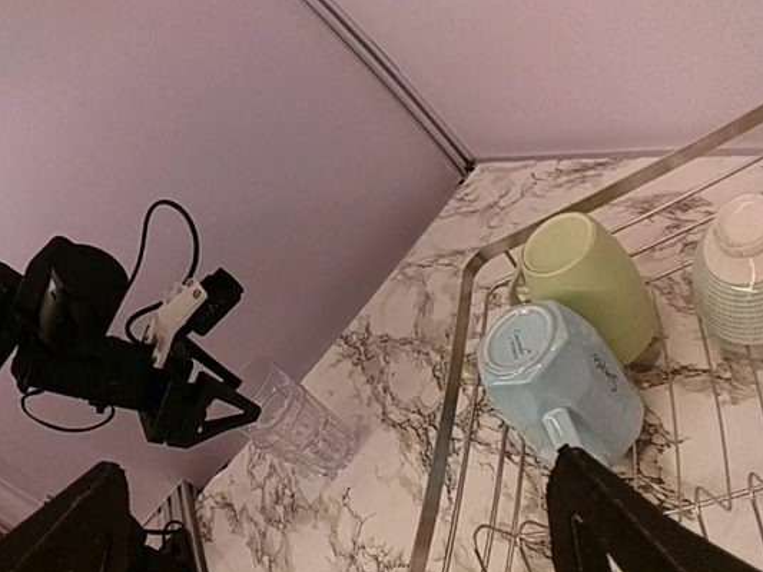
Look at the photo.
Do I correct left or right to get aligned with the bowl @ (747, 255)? right
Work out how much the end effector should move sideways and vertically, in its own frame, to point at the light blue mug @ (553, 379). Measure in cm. right 11.6 cm; down 7.9 cm
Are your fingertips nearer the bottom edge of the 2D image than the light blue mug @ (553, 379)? yes
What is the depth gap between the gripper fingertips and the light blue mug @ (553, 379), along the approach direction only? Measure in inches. 4.6 in
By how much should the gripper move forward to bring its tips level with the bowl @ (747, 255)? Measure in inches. 5.4 in
